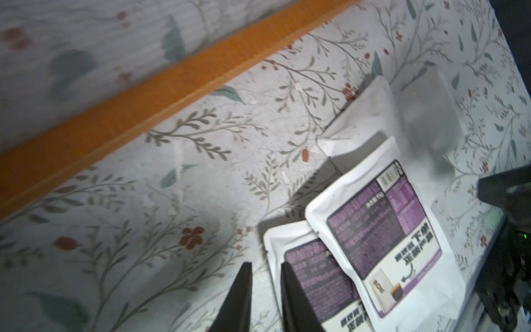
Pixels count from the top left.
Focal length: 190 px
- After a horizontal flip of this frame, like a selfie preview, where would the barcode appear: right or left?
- left
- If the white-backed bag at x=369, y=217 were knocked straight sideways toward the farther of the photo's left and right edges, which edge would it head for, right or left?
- left
